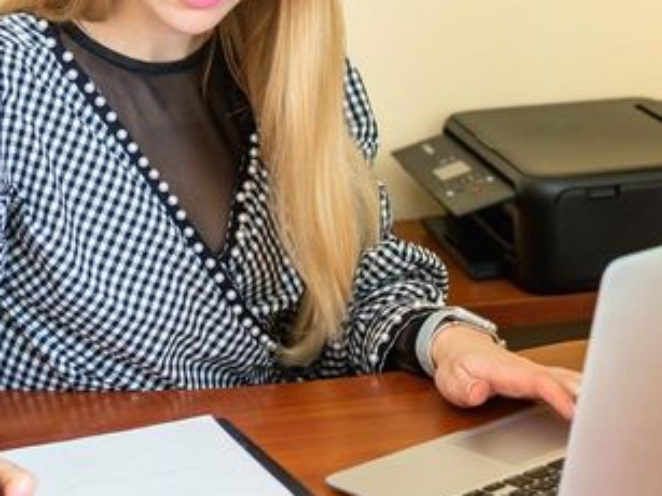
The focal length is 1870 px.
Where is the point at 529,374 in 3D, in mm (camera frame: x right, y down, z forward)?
(160, 102, 1506)

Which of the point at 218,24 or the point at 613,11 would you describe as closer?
the point at 218,24

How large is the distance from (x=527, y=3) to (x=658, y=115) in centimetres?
27

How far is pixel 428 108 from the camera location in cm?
266

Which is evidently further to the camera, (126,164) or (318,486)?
(126,164)

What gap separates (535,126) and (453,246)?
7.9 inches

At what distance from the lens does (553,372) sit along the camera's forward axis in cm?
150

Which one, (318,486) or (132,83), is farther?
(132,83)

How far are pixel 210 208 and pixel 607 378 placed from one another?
0.66 meters

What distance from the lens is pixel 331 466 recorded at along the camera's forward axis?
141cm

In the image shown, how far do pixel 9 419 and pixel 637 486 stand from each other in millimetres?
563

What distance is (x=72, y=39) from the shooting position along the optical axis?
1.68 m

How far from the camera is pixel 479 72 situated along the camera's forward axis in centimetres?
266

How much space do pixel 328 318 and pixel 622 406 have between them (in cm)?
60

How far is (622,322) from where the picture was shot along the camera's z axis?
3.74 ft

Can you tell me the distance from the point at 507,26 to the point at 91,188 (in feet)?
3.69

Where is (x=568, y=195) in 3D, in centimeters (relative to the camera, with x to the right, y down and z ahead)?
(28, -6, 220)

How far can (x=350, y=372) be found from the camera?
1790 mm

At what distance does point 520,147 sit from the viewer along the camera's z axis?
2.37 meters

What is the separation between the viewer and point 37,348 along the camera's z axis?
1683 millimetres

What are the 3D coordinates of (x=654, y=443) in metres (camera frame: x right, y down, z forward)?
(0.21, 0.13, 1.22)

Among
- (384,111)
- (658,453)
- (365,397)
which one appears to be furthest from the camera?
(384,111)

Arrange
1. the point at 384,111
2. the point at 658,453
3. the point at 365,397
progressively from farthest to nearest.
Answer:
the point at 384,111
the point at 365,397
the point at 658,453
